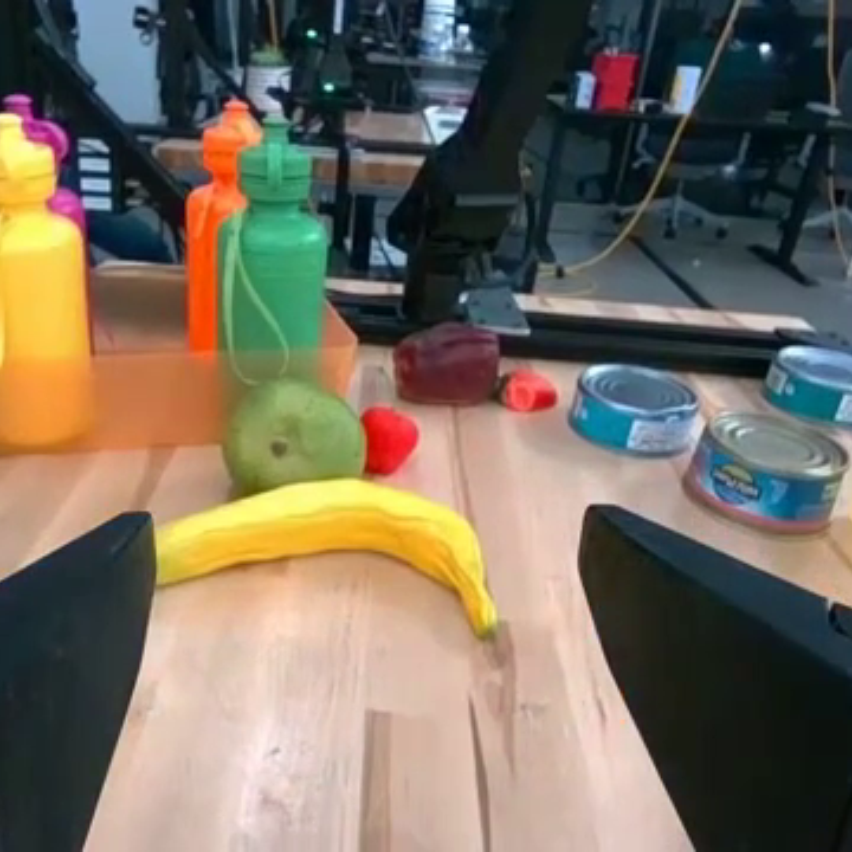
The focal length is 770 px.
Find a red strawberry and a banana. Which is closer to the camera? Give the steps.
Red strawberry: pixel (389, 424), depth ≈ 48.4 cm
Banana: pixel (304, 519), depth ≈ 39.2 cm
Comparison: 39.2 < 48.4
Answer: banana
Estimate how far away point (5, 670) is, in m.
0.07
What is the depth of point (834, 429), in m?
0.57
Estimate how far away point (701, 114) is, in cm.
365.2
